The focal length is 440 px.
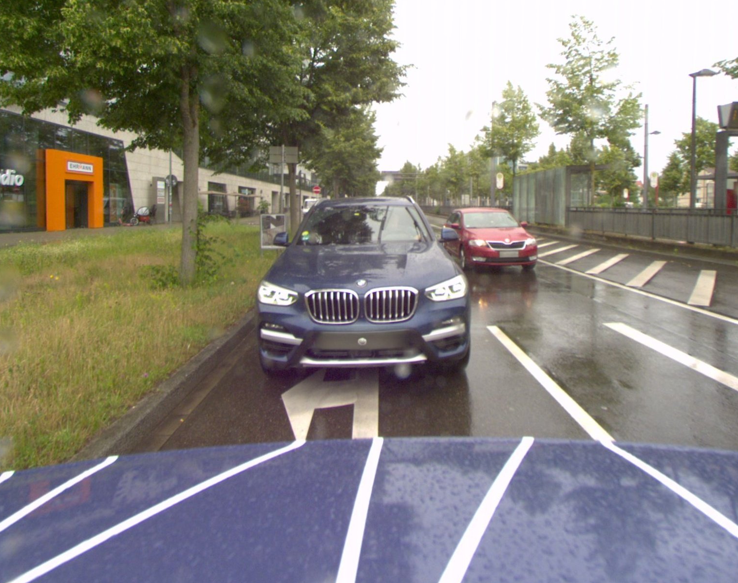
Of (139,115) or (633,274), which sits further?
(633,274)

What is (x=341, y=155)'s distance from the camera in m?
32.6

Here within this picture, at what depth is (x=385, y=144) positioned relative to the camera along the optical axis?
34.9 meters

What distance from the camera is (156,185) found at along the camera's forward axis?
30.9 metres

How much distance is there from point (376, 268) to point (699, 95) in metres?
11.3

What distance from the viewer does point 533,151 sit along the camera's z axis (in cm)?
2553

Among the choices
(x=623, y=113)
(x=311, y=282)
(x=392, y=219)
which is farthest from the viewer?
(x=623, y=113)

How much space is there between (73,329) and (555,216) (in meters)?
19.0

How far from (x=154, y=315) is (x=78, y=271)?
15.5 ft

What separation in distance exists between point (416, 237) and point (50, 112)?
23.8 feet

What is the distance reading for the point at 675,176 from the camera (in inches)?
1735

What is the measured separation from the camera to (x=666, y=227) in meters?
12.1

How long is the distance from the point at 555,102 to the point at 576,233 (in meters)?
5.25

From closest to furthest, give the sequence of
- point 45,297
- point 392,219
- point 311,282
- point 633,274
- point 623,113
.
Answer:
point 311,282
point 392,219
point 45,297
point 633,274
point 623,113

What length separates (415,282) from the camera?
147 inches

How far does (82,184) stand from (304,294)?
26400mm

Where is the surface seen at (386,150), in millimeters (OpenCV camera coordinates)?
(1405, -11579, 35158)

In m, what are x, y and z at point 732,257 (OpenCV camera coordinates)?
(8.18, -0.77, 9.80)

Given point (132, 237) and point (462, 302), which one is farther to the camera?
point (132, 237)

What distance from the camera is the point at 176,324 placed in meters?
5.42

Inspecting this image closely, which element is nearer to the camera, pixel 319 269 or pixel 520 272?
pixel 319 269

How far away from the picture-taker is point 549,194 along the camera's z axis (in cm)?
2015

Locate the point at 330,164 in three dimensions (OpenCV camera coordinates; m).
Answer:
(-3.27, -10.79, 36.68)
